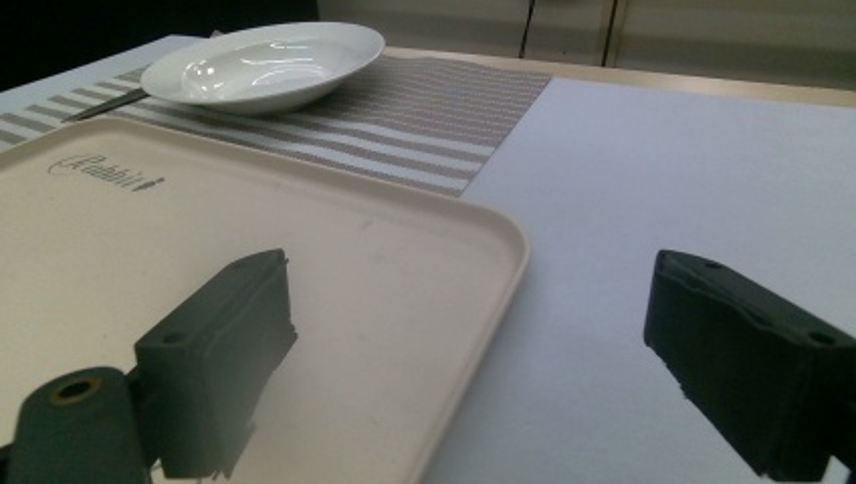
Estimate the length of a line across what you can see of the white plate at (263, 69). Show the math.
Physical size ≈ 19.4 cm
Opposite edges: (142, 85), (378, 55)
Apparent size = √((378 − 142)² + (85 − 55)²) = 238 px
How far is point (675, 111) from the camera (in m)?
0.331
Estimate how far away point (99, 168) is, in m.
0.311
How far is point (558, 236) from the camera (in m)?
0.230
